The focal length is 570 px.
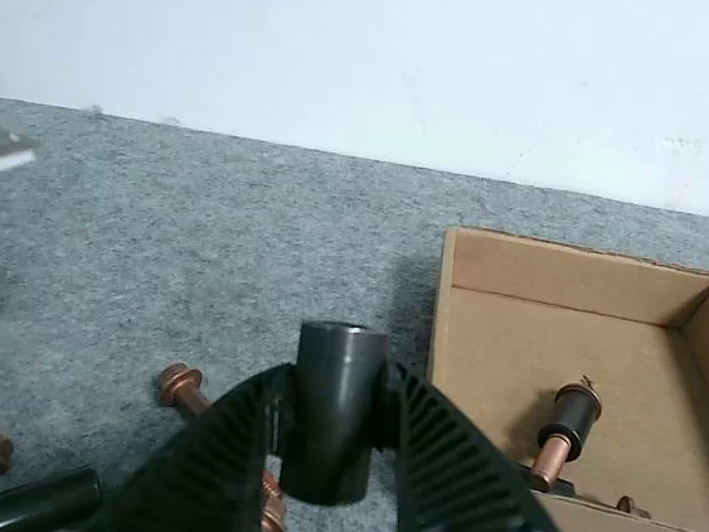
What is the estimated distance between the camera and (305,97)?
1.428 ft

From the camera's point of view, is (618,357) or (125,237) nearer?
(618,357)

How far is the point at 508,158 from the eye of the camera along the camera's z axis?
0.447 m

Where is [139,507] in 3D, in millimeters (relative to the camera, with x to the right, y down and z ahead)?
(-30, 34, 80)

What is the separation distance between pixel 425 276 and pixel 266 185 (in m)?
0.137

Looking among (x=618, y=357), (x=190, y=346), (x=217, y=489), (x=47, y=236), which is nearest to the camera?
(x=217, y=489)

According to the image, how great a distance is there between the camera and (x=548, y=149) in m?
0.438

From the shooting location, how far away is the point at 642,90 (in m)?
0.405

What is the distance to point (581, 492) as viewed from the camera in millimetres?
234

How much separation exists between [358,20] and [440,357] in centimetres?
26.8

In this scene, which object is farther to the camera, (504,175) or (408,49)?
(504,175)

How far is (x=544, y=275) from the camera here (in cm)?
31.9

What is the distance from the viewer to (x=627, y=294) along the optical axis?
0.317 metres

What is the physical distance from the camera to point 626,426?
0.870 feet

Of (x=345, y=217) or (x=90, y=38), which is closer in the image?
(x=345, y=217)

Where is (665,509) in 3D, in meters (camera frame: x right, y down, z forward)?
(0.128, 0.100, 0.232)

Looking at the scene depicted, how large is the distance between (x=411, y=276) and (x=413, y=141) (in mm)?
150

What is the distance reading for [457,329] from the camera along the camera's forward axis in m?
0.306

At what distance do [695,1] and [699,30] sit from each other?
0.020 meters

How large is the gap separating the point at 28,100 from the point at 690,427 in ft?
1.671

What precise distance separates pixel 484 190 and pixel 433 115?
6.9 cm

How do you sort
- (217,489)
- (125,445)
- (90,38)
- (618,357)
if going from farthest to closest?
1. (90,38)
2. (618,357)
3. (125,445)
4. (217,489)

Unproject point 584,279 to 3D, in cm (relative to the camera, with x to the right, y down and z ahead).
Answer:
(12.9, 0.7, 31.6)
